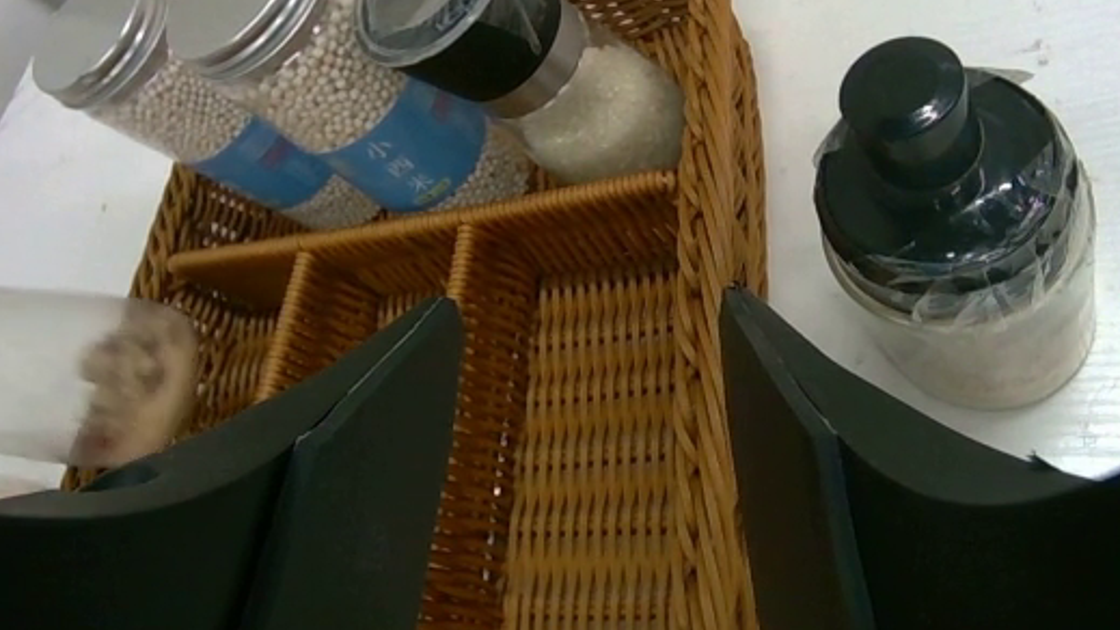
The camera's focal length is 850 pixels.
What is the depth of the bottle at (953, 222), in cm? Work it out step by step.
Real span ≈ 6.0 cm
Opposite edges: (821, 222), (1093, 222)
Span in pixels = 1093 − 821 = 272 px
Distance from the camera = focal length × real span ÷ span in pixels = 850 × 6.0 ÷ 272 = 18.8 cm
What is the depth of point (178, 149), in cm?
34.8
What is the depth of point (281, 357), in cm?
33.4
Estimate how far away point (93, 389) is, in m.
0.293
